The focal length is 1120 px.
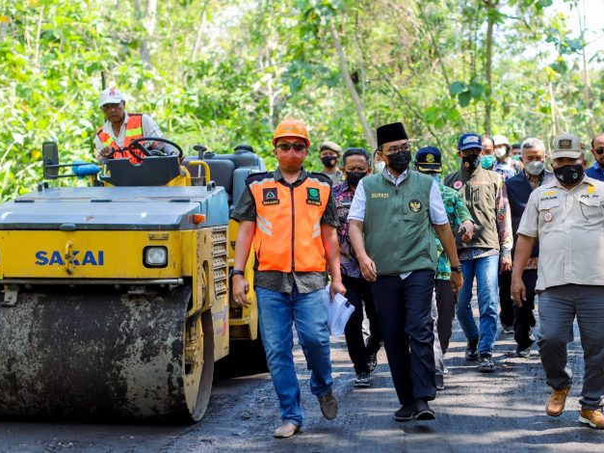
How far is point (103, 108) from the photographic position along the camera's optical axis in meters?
9.14

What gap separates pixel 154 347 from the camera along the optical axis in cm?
693

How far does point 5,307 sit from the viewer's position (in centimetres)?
715

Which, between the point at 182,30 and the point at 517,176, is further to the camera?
the point at 182,30

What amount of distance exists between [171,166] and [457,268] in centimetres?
231

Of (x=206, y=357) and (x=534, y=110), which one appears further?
(x=534, y=110)

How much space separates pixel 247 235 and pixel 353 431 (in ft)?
4.66

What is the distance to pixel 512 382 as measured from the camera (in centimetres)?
903

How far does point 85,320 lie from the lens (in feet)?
23.1

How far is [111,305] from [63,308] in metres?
0.31

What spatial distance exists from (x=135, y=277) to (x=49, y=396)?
0.94 m

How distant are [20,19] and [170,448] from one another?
14943 mm

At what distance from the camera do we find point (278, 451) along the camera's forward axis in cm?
659

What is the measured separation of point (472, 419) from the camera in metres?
7.53

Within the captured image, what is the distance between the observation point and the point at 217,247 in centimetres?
785

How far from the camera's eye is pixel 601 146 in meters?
10.1

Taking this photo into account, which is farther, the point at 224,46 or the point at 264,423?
the point at 224,46

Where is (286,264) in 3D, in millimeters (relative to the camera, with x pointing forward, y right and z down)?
(6988, -96, 238)

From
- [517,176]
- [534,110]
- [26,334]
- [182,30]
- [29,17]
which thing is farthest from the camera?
[182,30]

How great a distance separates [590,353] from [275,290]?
2092 millimetres

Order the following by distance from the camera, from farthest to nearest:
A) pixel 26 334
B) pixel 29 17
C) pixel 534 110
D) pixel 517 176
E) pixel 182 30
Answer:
pixel 182 30, pixel 534 110, pixel 29 17, pixel 517 176, pixel 26 334

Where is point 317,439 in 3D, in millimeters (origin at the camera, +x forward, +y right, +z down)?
(6924, 95, 1314)

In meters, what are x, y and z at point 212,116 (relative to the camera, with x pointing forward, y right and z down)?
(23.73, -1.90, -2.34)
